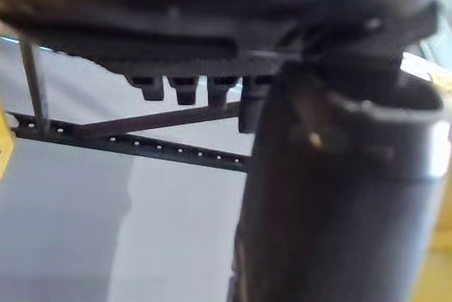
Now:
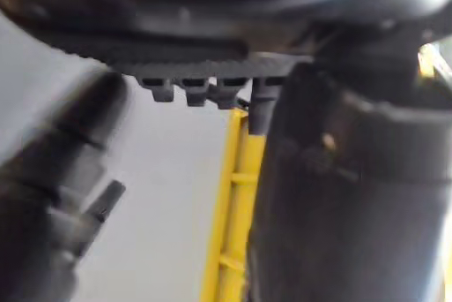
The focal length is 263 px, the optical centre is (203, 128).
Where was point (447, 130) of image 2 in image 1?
moved
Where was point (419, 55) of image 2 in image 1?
moved
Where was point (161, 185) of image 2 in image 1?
[211, 275]
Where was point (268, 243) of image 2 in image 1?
on the gripper
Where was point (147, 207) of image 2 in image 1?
out of view
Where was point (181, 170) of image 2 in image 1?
[227, 253]
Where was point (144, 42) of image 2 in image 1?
on the gripper
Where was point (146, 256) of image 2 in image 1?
out of view
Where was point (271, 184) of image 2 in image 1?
on the gripper
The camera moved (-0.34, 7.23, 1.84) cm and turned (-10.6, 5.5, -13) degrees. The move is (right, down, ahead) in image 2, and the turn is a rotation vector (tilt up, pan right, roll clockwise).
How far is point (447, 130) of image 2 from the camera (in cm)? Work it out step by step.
In image 1: it moved, so can't triangulate
Depth by eye ≈ 4.3 cm
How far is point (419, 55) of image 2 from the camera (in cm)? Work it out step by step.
In image 1: it moved, so can't triangulate
Depth by eye ≈ 4.8 cm
